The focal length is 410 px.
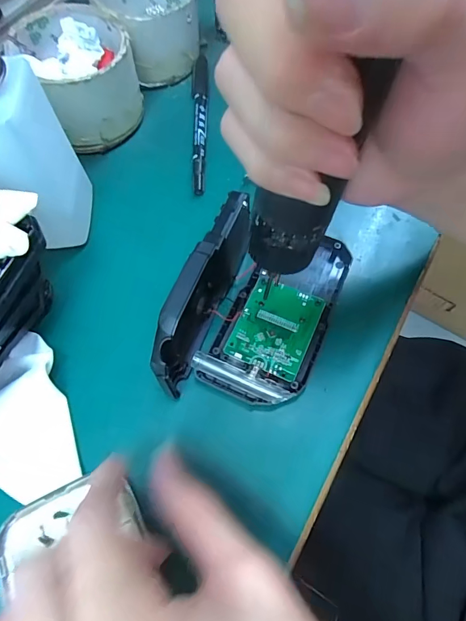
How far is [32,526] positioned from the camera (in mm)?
208

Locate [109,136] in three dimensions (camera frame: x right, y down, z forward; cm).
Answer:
(-9.1, -12.9, 29.9)

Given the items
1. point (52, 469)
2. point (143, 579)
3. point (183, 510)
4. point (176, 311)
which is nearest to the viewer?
point (143, 579)

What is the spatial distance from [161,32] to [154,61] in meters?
0.023

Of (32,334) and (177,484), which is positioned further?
(32,334)

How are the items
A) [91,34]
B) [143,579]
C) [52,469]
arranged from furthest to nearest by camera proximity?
1. [91,34]
2. [52,469]
3. [143,579]

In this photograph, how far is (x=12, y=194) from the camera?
7.59 inches

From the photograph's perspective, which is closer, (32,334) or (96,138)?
(32,334)

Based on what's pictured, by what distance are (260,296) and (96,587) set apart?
167 mm

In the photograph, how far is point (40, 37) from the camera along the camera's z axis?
0.946 ft

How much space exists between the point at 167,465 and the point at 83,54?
0.909 feet

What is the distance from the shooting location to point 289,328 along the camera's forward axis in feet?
0.790

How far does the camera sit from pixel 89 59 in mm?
281

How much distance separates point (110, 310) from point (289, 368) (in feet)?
0.396

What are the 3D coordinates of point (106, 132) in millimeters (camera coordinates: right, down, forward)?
(-92, -130, 295)

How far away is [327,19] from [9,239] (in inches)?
6.49

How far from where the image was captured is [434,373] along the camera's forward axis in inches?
14.00

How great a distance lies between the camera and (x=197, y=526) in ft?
0.517

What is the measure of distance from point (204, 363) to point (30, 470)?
0.354ft

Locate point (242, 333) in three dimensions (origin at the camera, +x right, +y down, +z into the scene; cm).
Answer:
(0.5, 1.3, 24.0)

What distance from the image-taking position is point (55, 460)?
0.222 metres

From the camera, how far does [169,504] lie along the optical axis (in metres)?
0.166

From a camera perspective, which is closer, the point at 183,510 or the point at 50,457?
the point at 183,510
